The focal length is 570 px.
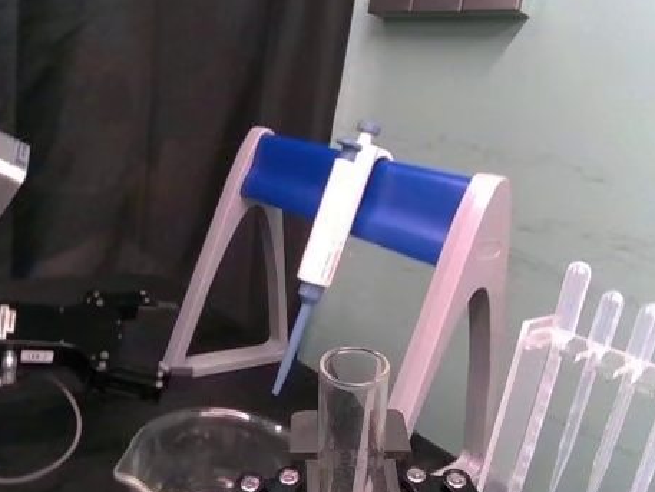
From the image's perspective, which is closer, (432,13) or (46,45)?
(46,45)

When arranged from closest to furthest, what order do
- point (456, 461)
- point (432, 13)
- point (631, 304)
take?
point (456, 461), point (631, 304), point (432, 13)

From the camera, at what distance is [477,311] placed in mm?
438

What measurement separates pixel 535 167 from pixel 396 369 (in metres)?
0.403

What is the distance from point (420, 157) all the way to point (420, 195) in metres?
0.492

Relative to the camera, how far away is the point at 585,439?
756mm

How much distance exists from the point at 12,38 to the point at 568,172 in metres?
0.739

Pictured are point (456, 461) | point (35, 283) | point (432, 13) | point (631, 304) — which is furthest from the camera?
point (432, 13)

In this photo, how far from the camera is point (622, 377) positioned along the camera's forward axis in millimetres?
344

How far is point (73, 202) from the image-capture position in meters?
0.829

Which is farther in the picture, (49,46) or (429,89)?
(429,89)

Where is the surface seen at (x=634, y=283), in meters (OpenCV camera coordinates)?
(0.376, 0.046, 0.705)

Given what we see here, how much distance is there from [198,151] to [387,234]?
556 millimetres

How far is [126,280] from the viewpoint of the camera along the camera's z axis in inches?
35.04

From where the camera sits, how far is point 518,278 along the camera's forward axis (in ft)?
2.644

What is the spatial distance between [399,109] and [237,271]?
396 mm

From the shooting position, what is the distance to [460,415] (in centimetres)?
88.1

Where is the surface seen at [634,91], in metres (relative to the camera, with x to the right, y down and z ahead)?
(0.371, -0.188, 0.696)

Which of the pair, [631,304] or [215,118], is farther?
[215,118]

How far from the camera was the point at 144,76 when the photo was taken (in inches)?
32.61

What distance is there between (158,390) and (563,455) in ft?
0.932

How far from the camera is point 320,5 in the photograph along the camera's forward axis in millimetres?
914

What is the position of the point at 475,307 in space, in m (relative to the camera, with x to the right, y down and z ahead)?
(0.113, 0.047, 0.437)
